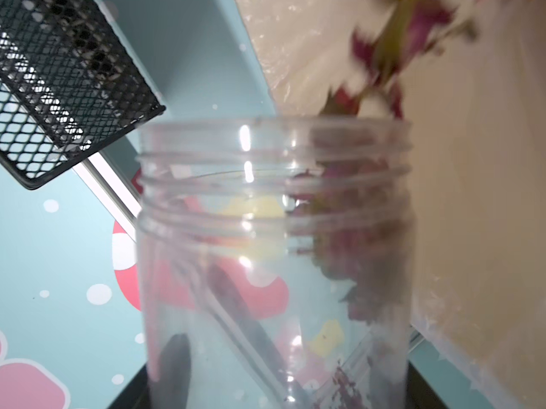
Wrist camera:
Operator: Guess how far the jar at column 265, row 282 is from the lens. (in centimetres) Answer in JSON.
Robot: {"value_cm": 5.4}
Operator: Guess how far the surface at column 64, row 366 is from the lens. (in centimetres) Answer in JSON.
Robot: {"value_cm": 38.2}
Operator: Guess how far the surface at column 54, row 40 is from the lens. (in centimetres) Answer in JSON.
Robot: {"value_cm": 15.2}
